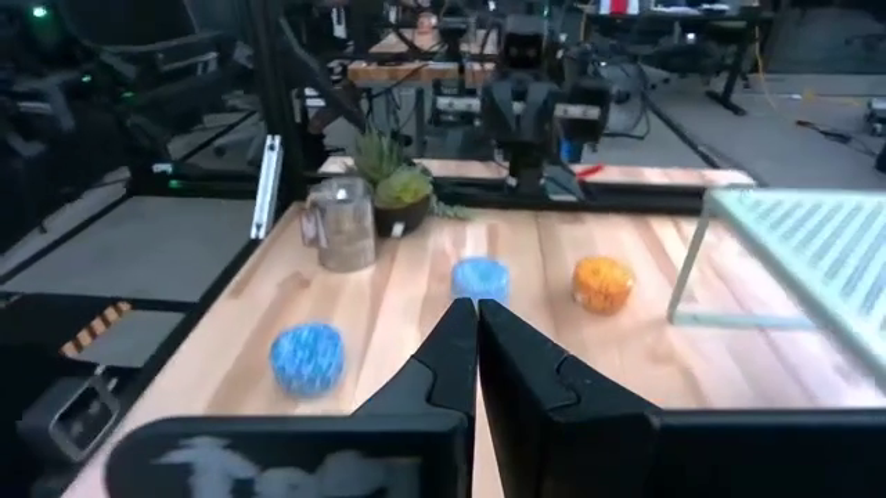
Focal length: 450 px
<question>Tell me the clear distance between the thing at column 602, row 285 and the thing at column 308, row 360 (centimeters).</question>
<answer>25.1 cm</answer>
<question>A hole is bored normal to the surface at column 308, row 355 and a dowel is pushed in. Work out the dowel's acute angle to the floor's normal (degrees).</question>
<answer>7°</answer>
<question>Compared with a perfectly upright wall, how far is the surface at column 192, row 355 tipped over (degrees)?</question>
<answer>90°</answer>
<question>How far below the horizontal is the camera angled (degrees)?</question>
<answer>33°</answer>
